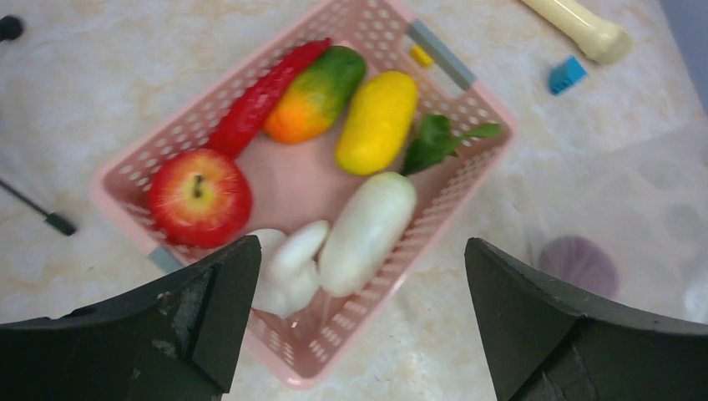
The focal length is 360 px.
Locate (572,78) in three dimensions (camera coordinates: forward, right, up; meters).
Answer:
(0.439, 0.261, 0.150)

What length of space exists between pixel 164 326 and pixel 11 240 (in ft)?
1.04

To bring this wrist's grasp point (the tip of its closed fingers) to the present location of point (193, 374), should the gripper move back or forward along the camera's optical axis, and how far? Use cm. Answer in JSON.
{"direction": "back", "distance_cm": 5.6}

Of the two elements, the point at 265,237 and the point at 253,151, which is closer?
the point at 265,237

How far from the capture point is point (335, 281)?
0.997 feet

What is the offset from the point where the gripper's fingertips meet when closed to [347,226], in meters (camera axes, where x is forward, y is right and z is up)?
(0.162, -0.010, -0.003)

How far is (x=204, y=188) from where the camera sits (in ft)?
0.87

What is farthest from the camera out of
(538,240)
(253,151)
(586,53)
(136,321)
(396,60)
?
(586,53)

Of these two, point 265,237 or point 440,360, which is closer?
point 265,237

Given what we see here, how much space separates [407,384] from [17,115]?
1.393 feet

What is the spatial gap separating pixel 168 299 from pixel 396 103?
291 millimetres

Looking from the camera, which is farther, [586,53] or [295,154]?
[586,53]

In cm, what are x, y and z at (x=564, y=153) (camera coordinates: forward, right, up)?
(45.0, 25.7, 5.9)

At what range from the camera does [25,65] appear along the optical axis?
0.32 meters

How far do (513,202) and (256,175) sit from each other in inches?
11.30

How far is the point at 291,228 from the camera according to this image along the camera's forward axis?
34.5 centimetres

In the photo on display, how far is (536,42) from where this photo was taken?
47.7 centimetres

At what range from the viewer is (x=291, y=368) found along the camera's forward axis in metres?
0.25

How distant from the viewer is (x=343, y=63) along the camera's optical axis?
0.33 m

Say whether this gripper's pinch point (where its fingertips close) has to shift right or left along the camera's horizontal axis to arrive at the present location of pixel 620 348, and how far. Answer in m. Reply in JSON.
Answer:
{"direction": "right", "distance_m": 0.043}

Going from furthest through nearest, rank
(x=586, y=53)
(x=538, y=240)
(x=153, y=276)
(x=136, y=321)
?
(x=586, y=53)
(x=538, y=240)
(x=153, y=276)
(x=136, y=321)

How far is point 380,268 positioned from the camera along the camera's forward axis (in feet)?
1.05

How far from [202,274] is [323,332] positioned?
235mm

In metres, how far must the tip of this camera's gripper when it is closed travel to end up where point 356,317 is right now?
0.15

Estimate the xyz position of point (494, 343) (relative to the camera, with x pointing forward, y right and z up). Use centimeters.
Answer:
(11.5, 4.3, -4.6)

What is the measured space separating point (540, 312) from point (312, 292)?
0.26 metres

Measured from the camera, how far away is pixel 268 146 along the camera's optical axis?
1.162 feet
